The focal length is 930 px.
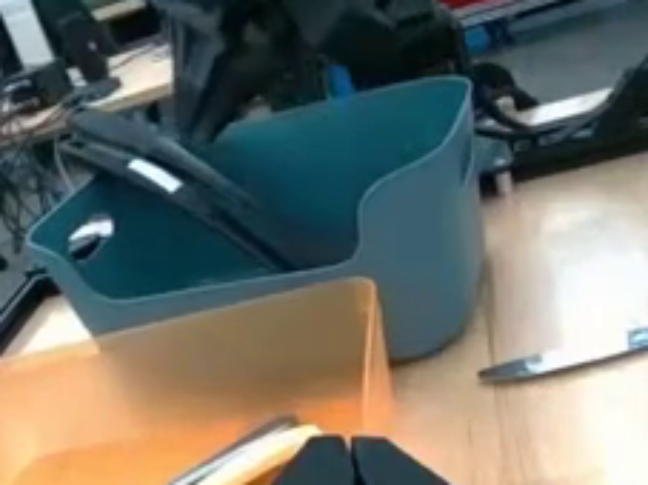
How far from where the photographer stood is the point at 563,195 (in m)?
0.722

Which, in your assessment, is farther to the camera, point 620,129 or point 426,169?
point 620,129

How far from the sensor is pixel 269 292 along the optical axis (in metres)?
0.545

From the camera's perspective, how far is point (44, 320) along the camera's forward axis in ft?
2.622

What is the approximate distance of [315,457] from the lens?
0.318 feet

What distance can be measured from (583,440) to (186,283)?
0.330m

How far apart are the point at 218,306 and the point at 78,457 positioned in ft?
0.430

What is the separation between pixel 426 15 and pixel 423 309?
0.842 ft

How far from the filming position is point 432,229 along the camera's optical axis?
0.533m

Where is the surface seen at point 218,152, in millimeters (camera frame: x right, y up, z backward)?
(-81, 67, -703)

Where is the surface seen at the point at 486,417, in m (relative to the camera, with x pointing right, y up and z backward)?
(0.084, -0.092, -0.480)

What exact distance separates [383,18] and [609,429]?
357 mm

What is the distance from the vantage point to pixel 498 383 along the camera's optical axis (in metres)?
0.507

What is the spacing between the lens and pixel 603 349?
506 mm

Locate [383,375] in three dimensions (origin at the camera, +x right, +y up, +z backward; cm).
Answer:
(3.1, -7.1, -49.1)

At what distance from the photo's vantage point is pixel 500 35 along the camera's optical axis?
4.514m

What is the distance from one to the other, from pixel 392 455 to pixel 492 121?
73.2 centimetres

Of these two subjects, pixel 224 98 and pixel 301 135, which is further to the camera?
pixel 301 135

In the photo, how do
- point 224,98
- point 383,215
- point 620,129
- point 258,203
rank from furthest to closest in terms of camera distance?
point 620,129
point 258,203
point 224,98
point 383,215

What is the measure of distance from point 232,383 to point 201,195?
15.5 cm

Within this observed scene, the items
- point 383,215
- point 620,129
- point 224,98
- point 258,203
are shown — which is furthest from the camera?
point 620,129

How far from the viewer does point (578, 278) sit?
23.37 inches

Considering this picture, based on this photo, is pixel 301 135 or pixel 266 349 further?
pixel 301 135
